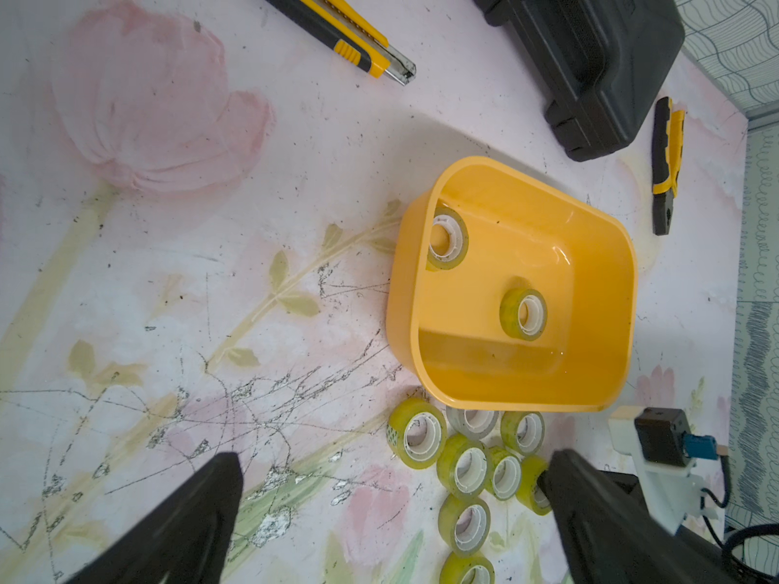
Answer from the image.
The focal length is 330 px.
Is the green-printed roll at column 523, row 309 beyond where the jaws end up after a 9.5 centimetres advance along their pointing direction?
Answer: Yes
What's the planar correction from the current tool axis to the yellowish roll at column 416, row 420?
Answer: Right: 0.017 metres and down: 0.130 metres
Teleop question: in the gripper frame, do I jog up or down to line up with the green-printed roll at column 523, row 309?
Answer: Down
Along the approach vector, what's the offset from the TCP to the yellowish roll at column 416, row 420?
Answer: Around 0.134 metres
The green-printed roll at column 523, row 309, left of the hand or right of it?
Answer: Right
